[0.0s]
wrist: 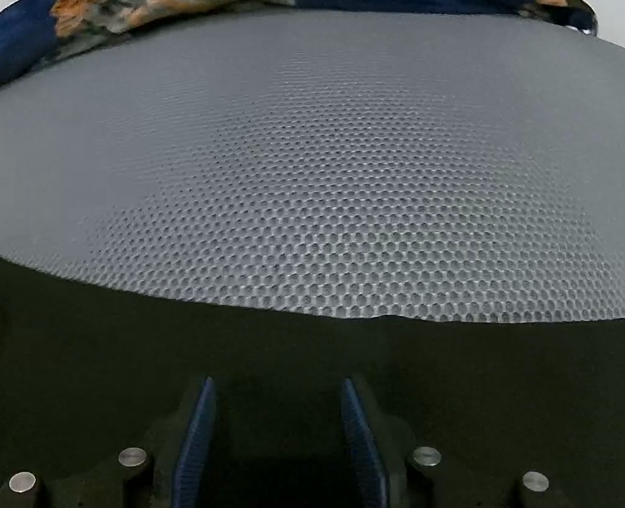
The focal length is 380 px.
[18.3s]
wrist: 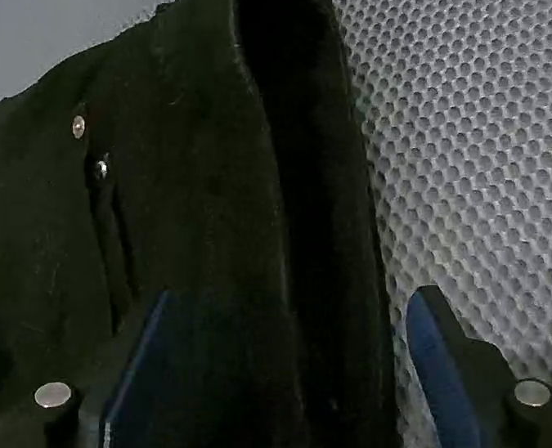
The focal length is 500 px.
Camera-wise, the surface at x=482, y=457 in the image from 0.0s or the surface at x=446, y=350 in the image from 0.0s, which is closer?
surface at x=482, y=457 in the image from 0.0s

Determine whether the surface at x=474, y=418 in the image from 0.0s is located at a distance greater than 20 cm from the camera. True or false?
false

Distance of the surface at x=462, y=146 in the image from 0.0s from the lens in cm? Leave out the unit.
21.9

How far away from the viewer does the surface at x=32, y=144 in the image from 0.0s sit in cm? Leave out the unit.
27.4

